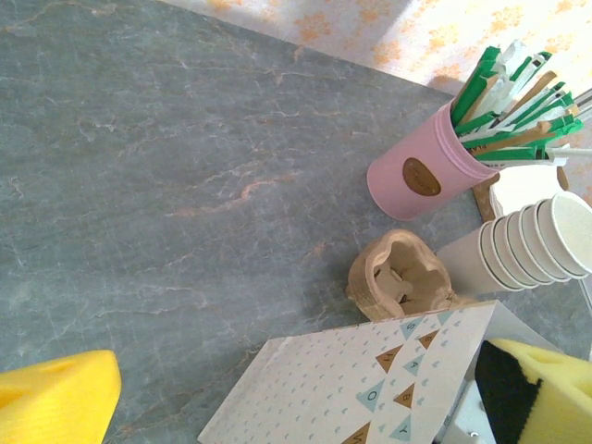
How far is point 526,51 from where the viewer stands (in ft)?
1.231

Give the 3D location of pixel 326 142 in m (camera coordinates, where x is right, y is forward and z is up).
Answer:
(0.052, 0.528, 0.116)

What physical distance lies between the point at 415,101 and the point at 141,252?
21.51 inches

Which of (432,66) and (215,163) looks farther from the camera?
(432,66)

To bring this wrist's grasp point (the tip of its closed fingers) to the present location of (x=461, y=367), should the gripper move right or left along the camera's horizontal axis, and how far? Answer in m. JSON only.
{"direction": "right", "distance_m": 0.064}

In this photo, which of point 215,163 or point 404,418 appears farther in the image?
point 215,163

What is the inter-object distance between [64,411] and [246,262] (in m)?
0.332

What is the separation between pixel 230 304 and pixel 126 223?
0.442ft

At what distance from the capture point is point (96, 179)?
369 mm

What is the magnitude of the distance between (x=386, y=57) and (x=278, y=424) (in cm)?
60.5

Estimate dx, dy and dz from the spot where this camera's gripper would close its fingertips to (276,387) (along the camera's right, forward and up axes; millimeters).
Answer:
(-12, 160, -80)

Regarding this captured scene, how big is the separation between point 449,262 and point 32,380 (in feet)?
1.528

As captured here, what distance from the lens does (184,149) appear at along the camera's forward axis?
1.396 feet

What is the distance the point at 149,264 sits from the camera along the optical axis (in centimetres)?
36.2

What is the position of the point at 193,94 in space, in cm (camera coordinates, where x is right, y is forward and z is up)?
(-12.4, 45.9, 16.2)

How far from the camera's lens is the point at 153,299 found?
351 millimetres

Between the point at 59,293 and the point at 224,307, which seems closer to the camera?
the point at 59,293

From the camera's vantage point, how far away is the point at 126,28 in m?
0.452

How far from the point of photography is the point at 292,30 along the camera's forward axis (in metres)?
0.559

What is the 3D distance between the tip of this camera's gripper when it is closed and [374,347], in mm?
117

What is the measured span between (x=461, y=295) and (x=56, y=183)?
454 millimetres

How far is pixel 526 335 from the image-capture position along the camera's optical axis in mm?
163

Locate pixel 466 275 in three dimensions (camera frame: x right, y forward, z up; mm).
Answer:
(213, 439, -63)

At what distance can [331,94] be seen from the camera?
0.572 meters

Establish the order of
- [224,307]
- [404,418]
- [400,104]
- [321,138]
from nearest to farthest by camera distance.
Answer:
[404,418], [224,307], [321,138], [400,104]

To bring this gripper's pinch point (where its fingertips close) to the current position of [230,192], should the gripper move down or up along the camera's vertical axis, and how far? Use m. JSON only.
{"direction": "up", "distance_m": 0.070}

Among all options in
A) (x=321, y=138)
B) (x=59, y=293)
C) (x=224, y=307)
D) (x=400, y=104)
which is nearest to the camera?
(x=59, y=293)
